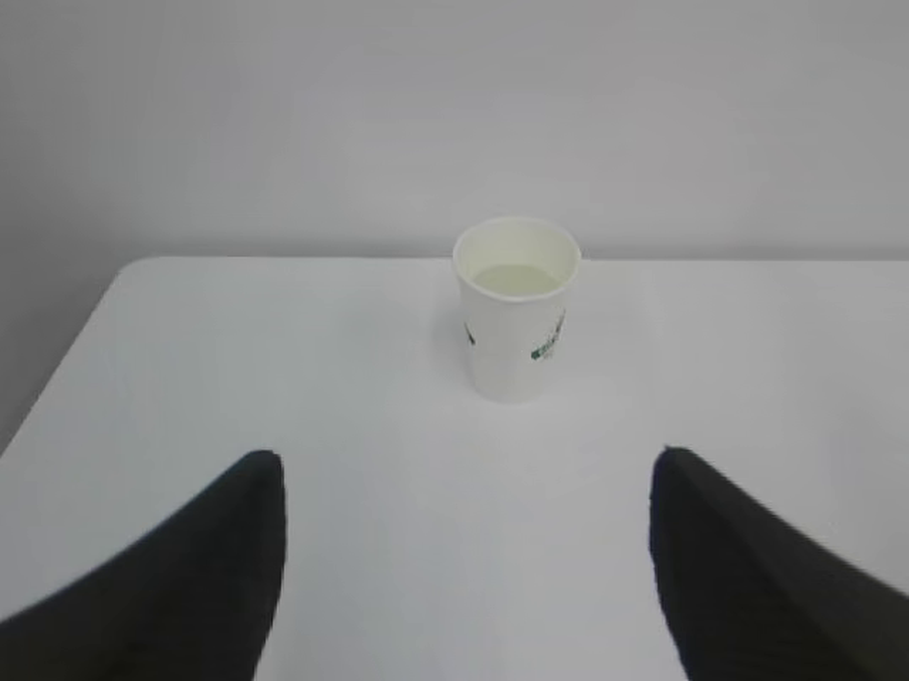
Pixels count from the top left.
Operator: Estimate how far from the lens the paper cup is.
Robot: About 41.6 cm.
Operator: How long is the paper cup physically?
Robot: About 12.8 cm.
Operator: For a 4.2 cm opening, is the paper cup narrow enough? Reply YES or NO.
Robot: NO.
